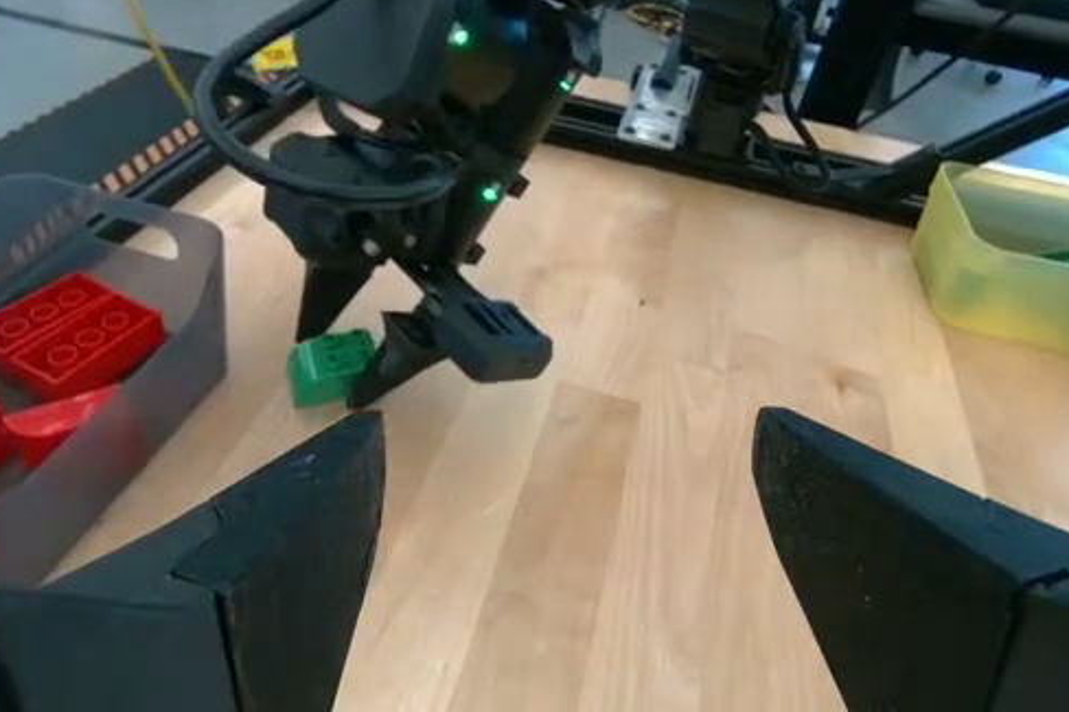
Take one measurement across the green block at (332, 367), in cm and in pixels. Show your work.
Real span ≈ 3.4 cm
Edge pixels: (326, 337), (339, 399)
Span in the image = sqrt((339 - 326)^2 + (399 - 337)^2) = 63 px
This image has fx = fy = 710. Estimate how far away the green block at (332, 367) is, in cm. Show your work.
Depth = focal length * real span / span in the image = 710 * 3.4 / 63 = 38.3 cm
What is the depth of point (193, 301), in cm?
36.9
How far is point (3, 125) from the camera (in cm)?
228.3
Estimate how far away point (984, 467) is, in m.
0.388
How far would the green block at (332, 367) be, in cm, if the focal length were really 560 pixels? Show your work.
Depth = focal length * real span / span in the image = 560 * 3.4 / 63 = 30.2 cm
